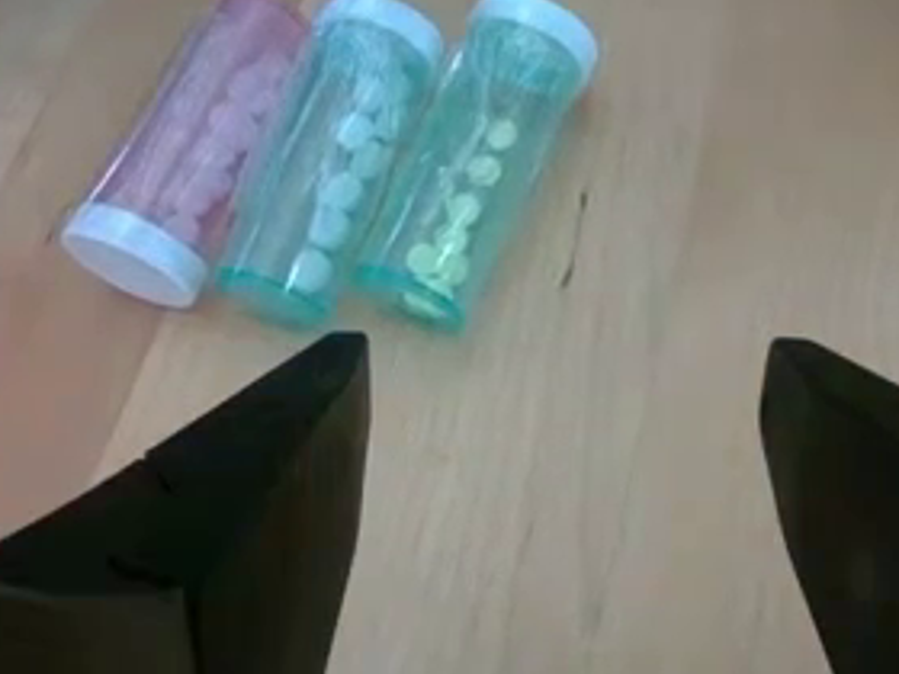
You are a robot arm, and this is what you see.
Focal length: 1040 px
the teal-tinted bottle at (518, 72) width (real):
25 millimeters.
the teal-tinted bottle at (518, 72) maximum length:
65 millimeters.
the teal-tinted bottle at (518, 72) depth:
200 millimeters.
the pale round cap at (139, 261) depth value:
189 millimeters.
